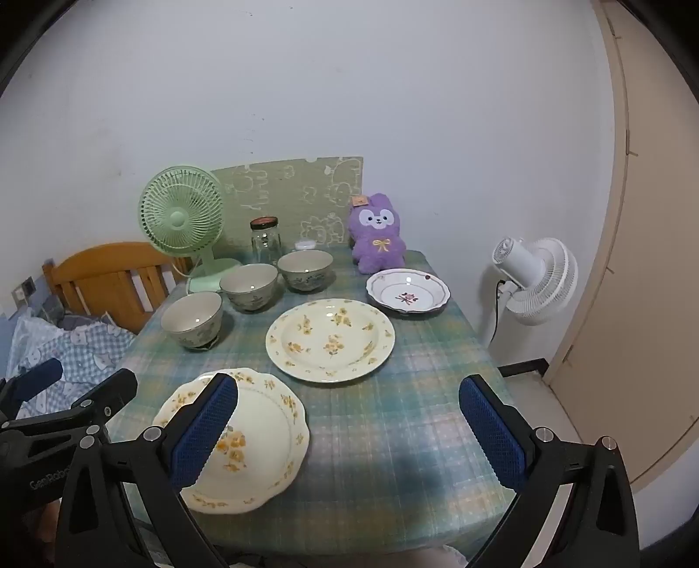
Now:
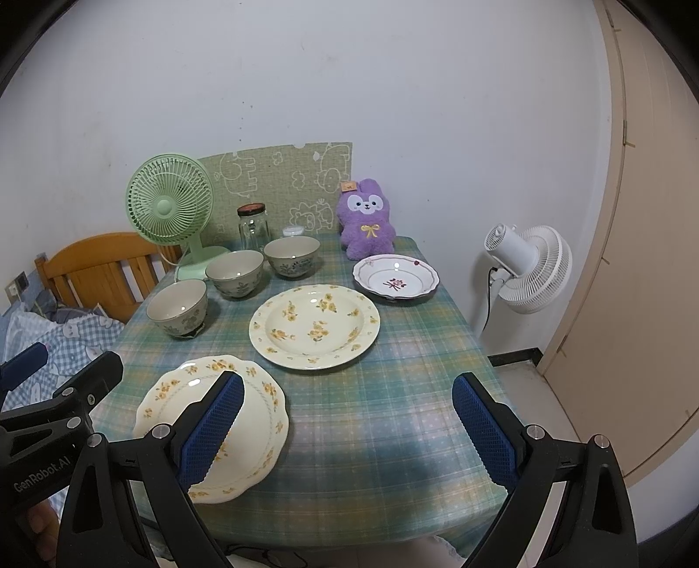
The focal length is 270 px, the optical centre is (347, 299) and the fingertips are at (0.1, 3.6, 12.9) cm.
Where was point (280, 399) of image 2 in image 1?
[300, 411]
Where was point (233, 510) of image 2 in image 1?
[253, 520]
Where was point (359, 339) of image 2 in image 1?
[375, 353]
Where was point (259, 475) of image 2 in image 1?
[280, 485]
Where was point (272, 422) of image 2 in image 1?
[291, 434]
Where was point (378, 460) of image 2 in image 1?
[394, 470]
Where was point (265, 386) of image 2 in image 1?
[284, 399]
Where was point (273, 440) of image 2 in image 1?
[293, 452]
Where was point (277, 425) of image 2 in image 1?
[297, 437]
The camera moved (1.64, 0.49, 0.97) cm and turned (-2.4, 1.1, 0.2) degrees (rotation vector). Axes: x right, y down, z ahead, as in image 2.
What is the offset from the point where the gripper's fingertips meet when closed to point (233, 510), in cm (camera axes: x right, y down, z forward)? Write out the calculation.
In image 1: (253, 520)
Lens distortion: too large to triangulate
Estimated depth: about 20.4 cm
Right of the camera: about -12.4 cm
Down from the camera: about 22.9 cm
Offset = (right, down, depth) - fingertips = (-12.4, 22.9, 20.4) - (0.1, 3.6, 12.9) = (-12.5, 19.3, 7.5) cm
If I closed now, would that point be between the fingertips? no
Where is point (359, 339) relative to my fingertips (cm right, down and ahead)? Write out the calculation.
In image 1: (375, 353)
Lens distortion: small
With the camera's turn undone = (375, 353) rotated by (2.4, -1.1, -0.2) degrees = (370, 341)
Shift in x = 370 - 359 = 11 px
Pixels from centre = 370 - 347 = 23 px
Depth = (focal length * move right - pixels from centre * move ahead) / shift = (270 * 1.64 - 23 * 0.97) / 11 = (442.8 - 22.31) / 11 = 420.49 / 11 = 38.2 cm
Right of the camera = (x - centre x) * depth / focal length = (359 - 347) * 38.2 / 270 = 1.7 cm
Down from the camera = (y - centre y) * depth / focal length = (339 - 299) * 38.2 / 270 = 5.7 cm
Offset = (right, down, depth) - fingertips = (1.7, 5.7, 38.2) - (0.1, 3.6, 12.9) = (1.6, 2.1, 25.3) cm
If I closed now, would that point be between the fingertips? no
